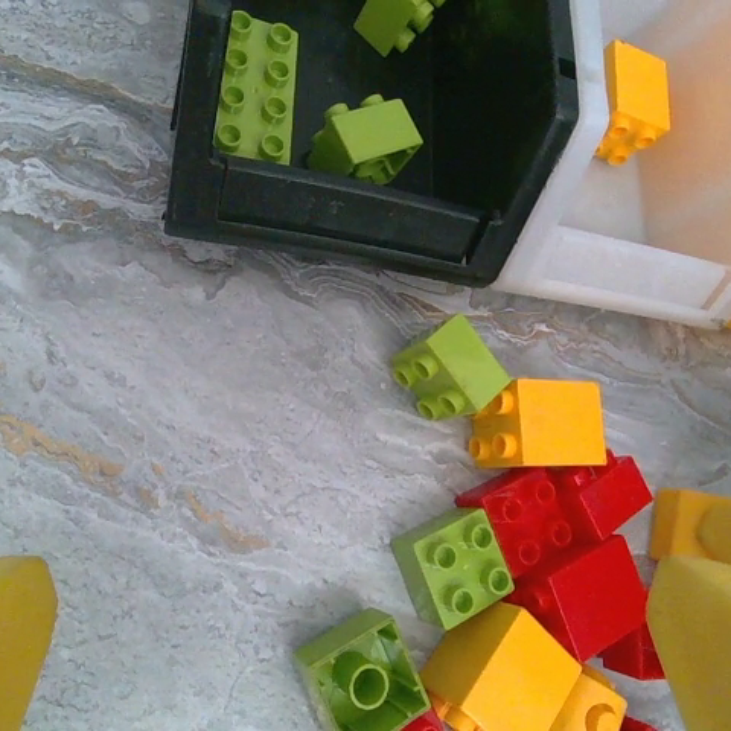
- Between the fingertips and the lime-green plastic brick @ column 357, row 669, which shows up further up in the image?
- The fingertips.
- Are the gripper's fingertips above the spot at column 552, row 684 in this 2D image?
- Yes.
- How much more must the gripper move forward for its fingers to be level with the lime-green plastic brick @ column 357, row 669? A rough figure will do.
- 58 millimeters.
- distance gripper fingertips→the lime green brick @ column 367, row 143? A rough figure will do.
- 165 millimeters.
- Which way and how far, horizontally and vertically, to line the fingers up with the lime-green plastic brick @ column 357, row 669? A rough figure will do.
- Right by 3 millimeters, down by 93 millimeters.
